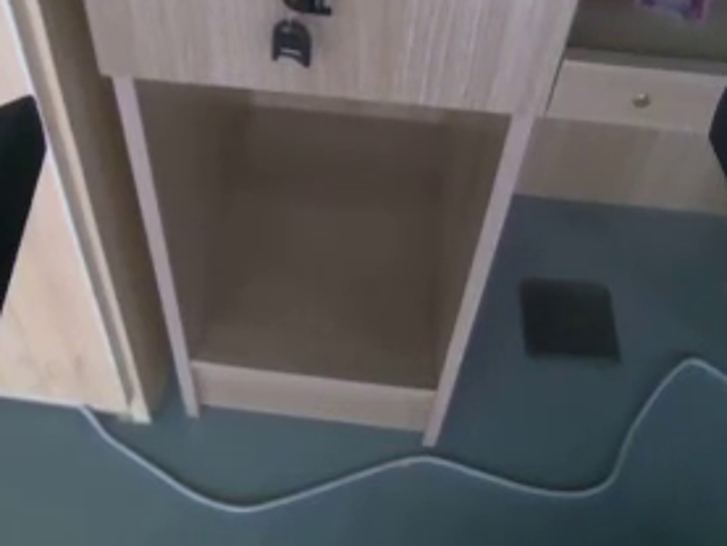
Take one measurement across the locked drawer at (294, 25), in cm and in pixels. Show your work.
Actual span ≈ 28.4 cm
Opposite edges: (87, 7), (560, 50)
Span in the image = sqrt((560 - 87)^2 + (50 - 7)^2) = 475 px
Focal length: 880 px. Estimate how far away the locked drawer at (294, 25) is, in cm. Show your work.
Depth = focal length * actual span / span in the image = 880 * 28.4 / 475 = 52.6 cm
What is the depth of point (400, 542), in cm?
90.5
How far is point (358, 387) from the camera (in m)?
0.897
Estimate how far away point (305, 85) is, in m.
0.558
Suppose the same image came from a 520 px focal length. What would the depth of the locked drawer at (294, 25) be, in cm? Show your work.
Depth = focal length * actual span / span in the image = 520 * 28.4 / 475 = 31.1 cm
